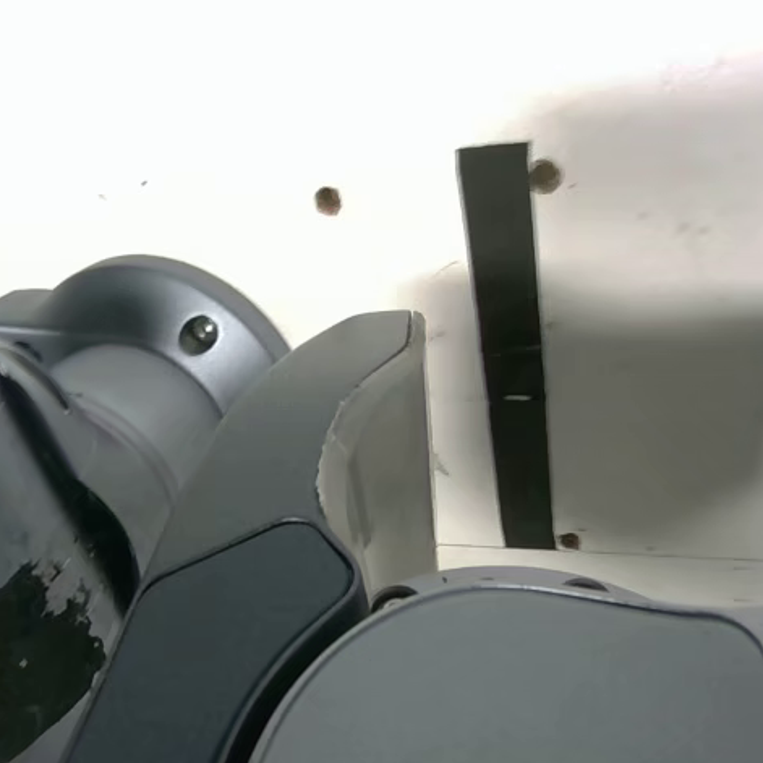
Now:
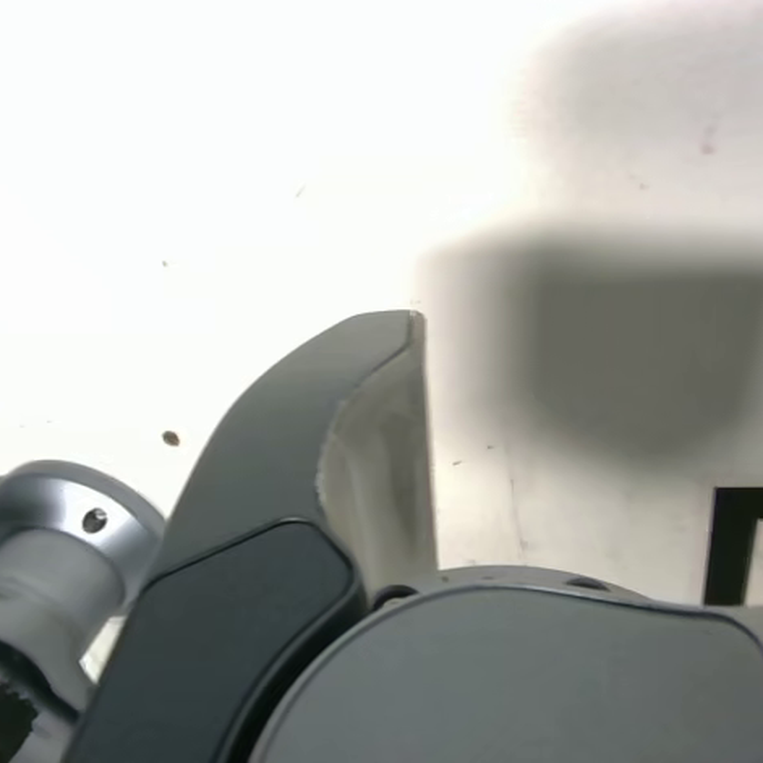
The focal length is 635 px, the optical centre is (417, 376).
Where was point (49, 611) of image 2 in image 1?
[134, 446]
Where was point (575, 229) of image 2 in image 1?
out of view
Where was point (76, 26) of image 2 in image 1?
out of view
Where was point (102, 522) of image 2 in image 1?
[205, 340]
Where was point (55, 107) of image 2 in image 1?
out of view
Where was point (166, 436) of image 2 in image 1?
[321, 196]
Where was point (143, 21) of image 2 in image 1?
out of view
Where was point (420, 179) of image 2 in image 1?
out of view
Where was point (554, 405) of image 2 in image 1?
out of view
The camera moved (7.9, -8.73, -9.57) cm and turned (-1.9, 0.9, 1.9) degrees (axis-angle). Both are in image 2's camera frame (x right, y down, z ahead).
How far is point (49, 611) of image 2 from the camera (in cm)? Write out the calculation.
Match in image 1: (134, 446)
Lens distortion: small
Corrected for the turn = (134, 446) rotated by (1.9, -0.9, -1.9) degrees = (125, 435)
Disparity in y = 435 - 611 = -176 px
Pixels from centre = 435 - 376 = 59 px
Depth = (focal length × move down - pixels from centre × move ahead) / disparity = (635 × (-8.73) - 59 × (-9.57)) / (-176) = (-5543.55 - (-564.63)) / (-176) = -4978.92 / (-176) = 28.3 cm
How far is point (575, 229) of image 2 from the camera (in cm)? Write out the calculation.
Match in image 1: out of view, so can't triangulate
Depth ≈ 20.3 cm
